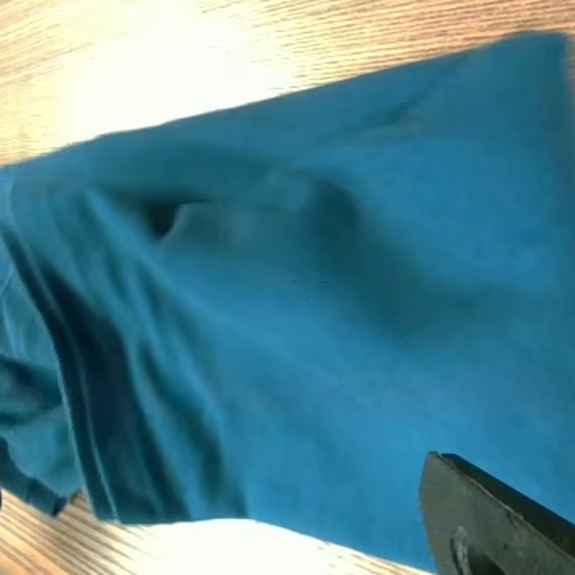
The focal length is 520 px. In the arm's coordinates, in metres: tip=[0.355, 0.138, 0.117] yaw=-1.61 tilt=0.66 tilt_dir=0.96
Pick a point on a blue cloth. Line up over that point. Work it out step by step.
Blue cloth: pixel (280, 286)
Going straight down, the gripper lands at: (393, 355)
Offset right in the image ≈ -0.043 m
Offset up in the image ≈ 0.024 m
Image right, in the arm's axes = (cos(yaw), sin(yaw)) = (cos(-1.61), sin(-1.61)) = (-0.039, -0.999)
Image up, in the arm's axes = (-sin(yaw), cos(yaw)) = (0.999, -0.039)
Move = offset right · image right + offset up · image up = -0.043 · (-0.039, -0.999) + 0.024 · (0.999, -0.039) = (0.026, 0.042) m
Goal = tip + move = (0.355, 0.138) + (0.026, 0.042) = (0.381, 0.180) m
Length of the move = √(0.026² + 0.042²) = 0.049 m
Already lined up (within 0.02 m)? 0.049 ≥ 0.02, so no
